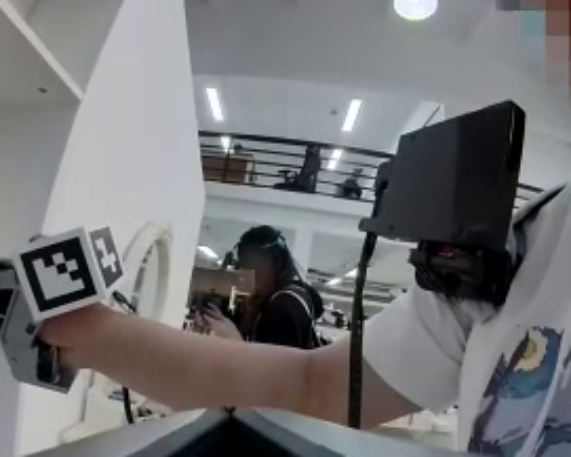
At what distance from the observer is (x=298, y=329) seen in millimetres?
1079

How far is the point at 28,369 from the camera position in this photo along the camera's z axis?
0.727ft

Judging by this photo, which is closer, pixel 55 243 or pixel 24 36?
pixel 55 243

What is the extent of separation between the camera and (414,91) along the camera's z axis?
481.1cm

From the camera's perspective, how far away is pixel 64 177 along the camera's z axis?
0.42 m

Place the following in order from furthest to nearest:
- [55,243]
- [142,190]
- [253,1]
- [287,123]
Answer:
[287,123], [253,1], [142,190], [55,243]

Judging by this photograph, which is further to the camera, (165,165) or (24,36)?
(165,165)

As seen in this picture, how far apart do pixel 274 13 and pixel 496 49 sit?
3.29 metres

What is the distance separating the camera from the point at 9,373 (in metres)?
0.34

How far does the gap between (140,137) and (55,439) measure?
113.2 cm

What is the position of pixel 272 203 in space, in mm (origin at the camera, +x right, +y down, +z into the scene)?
(-177, -364, 4540)

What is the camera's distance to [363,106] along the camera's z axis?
5.20m

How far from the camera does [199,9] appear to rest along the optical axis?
4.25 metres

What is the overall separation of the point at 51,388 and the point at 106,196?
2.771ft

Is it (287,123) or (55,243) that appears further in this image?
(287,123)

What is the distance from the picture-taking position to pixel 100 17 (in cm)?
47.7

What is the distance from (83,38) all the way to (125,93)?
21.73 inches

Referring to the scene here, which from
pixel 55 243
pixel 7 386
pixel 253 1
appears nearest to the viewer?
pixel 55 243

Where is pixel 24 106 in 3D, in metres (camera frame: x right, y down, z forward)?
(-0.441, -0.224, 0.422)

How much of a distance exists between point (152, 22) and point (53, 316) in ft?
4.20

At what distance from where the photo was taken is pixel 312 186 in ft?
16.39

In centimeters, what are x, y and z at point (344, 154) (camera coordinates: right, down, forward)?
(99.1, -122.9, 529.6)

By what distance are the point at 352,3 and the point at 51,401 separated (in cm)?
523.4
